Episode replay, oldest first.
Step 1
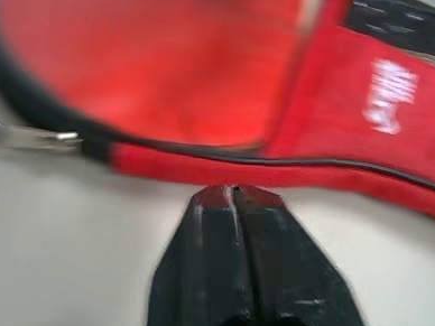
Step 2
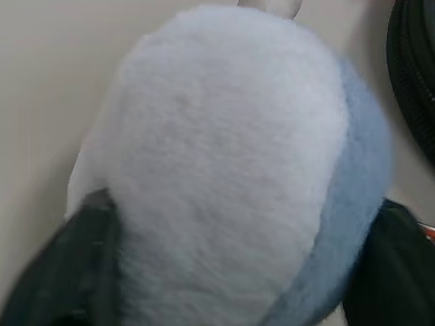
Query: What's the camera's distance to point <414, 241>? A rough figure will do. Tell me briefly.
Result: The camera is 8 centimeters from point <414, 241>.
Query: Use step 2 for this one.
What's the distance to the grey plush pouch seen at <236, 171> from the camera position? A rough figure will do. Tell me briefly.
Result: Close to 7 centimeters.
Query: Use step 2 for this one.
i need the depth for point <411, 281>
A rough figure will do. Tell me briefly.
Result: Around 7 centimeters.
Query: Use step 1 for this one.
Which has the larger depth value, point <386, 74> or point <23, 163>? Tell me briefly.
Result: I think point <386, 74>.
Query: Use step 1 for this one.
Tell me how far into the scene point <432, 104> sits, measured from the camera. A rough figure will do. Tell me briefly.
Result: 19 centimeters or so.
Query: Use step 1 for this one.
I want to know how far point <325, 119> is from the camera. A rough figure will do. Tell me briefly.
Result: Depth: 17 centimeters.
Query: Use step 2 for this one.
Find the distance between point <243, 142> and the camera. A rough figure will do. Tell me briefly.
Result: Point <243, 142> sits about 7 centimeters away.
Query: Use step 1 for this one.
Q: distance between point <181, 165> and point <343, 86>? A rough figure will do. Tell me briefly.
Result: It's about 8 centimeters.
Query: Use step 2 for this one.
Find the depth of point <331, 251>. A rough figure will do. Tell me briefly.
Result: 7 centimeters from the camera.
